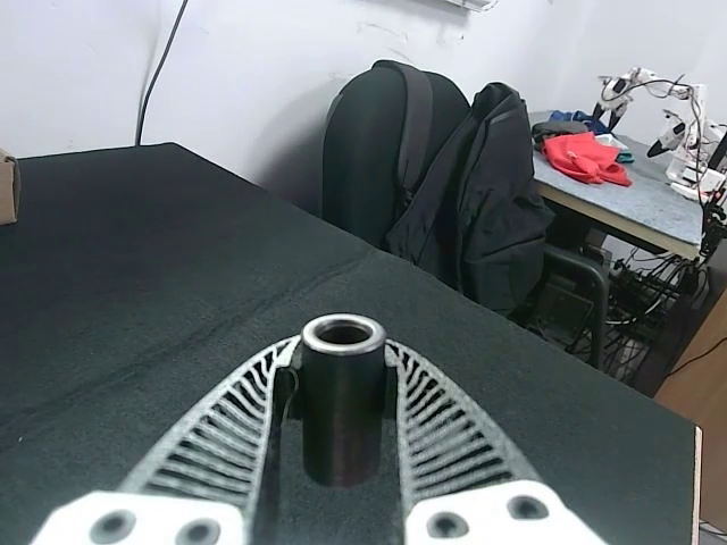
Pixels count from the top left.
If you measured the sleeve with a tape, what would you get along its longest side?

0.041 m

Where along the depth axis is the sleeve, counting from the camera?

0.117 m

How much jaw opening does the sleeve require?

0.020 m

